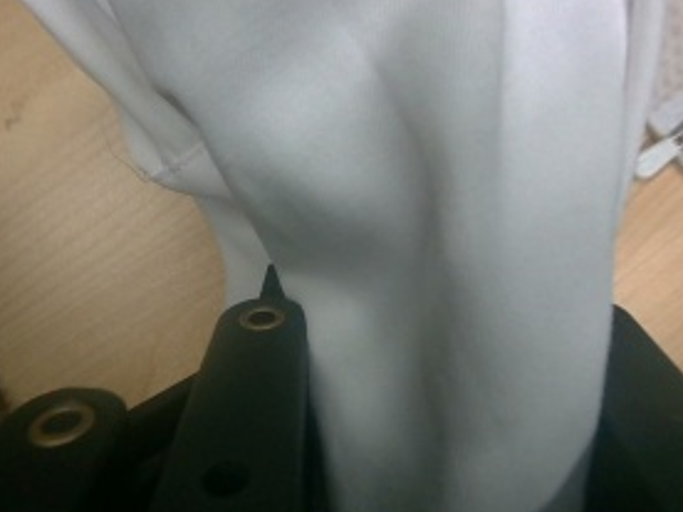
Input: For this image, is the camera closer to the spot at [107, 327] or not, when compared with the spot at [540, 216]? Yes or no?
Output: No.
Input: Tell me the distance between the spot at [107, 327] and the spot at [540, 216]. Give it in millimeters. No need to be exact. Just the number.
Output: 168
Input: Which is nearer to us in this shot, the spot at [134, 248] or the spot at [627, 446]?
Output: spot at [627, 446]
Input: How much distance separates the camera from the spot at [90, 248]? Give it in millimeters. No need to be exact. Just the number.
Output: 193
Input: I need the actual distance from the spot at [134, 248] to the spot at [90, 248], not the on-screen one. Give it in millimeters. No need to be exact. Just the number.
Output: 15
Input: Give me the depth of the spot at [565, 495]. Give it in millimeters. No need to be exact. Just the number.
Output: 63
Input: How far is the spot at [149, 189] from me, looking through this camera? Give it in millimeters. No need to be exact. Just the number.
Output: 197
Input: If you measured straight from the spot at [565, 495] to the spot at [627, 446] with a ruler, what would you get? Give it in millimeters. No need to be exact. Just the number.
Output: 12
